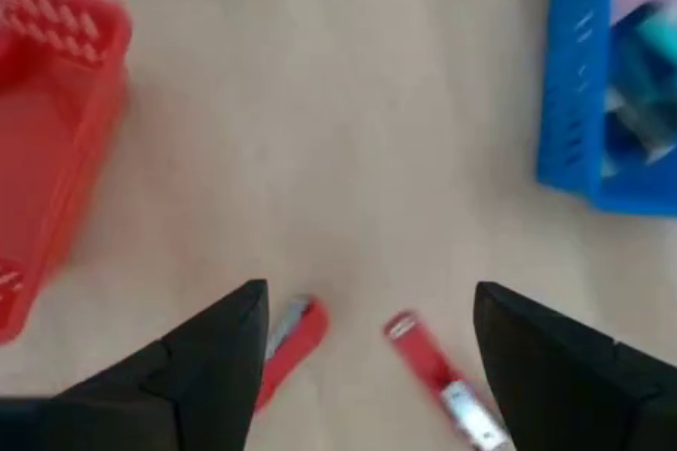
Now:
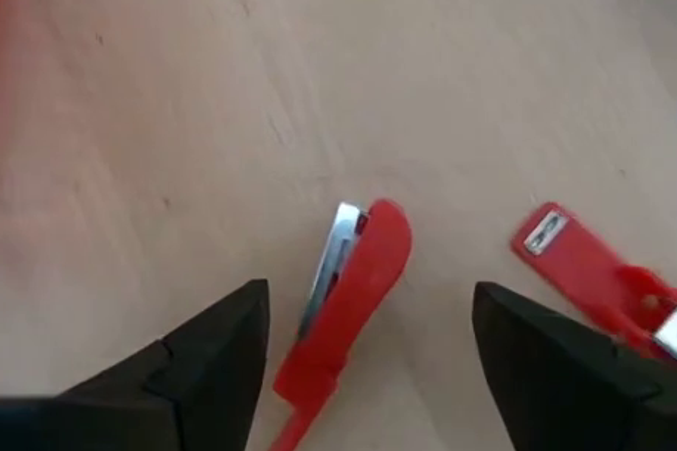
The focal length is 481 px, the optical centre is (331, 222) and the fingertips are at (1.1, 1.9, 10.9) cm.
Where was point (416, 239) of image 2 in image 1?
[333, 323]
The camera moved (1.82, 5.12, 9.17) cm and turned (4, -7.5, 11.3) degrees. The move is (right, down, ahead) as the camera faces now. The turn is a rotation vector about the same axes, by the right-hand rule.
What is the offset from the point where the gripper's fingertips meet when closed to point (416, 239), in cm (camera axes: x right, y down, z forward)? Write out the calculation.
Same point in image 1: (333, 323)
Lens distortion: small
Corrected for the turn = (333, 323) rotated by (-4, 7.5, -11.3) degrees = (420, 351)
Shift in y = 351 - 239 = 112 px
Pixels from centre = 351 - 222 = 129 px
Depth = (focal length * move down - pixels from centre * move ahead) / shift = (481 * 5.12 - 129 * 9.17) / 112 = (2462.72 - 1182.93) / 112 = 1279.79 / 112 = 11.4 cm
Right of the camera = (x - centre x) * depth / focal length = (416 - 331) * 11.4 / 481 = 2.0 cm
Down from the camera = (y - centre y) * depth / focal length = (239 - 222) * 11.4 / 481 = 0.4 cm
From the fingertips = (right, down, depth) - fingertips = (2.0, 0.4, 11.4) - (1.1, 1.9, 10.9) = (0.9, -1.5, 0.5) cm
Between the fingers? maybe
